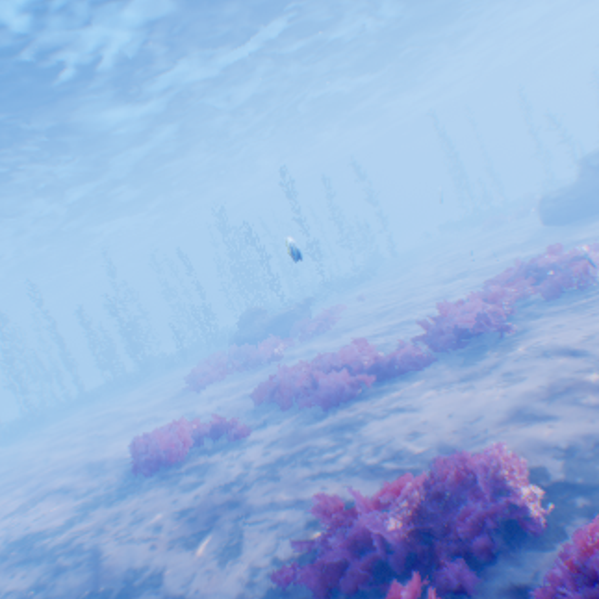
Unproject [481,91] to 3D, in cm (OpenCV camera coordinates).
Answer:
(2177, -2540, 7572)

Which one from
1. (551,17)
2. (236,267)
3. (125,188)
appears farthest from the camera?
(551,17)

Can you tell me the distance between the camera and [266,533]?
7195 millimetres

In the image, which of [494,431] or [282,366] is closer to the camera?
[494,431]

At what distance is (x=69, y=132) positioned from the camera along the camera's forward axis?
27.6m

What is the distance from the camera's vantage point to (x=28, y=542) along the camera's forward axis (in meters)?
10.3

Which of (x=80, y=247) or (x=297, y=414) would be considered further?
(x=80, y=247)

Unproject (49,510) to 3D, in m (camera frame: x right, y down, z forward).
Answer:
(-5.27, 4.43, 11.89)

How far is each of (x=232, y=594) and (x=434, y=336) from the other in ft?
22.8

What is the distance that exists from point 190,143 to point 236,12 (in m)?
16.5

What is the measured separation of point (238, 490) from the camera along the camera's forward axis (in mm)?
8731

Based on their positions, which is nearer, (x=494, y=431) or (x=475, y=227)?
(x=494, y=431)

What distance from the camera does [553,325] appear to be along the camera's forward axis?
10.7 m

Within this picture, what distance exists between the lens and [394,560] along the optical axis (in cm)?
566

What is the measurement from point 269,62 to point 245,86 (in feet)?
8.23

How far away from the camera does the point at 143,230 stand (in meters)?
66.3

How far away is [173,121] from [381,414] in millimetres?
27661

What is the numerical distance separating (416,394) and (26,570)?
22.3 feet

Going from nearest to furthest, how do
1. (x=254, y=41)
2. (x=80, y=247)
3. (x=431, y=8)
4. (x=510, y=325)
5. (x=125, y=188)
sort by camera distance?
(x=510, y=325), (x=254, y=41), (x=431, y=8), (x=125, y=188), (x=80, y=247)

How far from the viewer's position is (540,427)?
689 cm

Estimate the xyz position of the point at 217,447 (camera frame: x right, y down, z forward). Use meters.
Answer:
(-1.65, 2.91, 11.50)

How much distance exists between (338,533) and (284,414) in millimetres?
5923

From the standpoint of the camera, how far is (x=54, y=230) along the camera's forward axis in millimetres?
46401
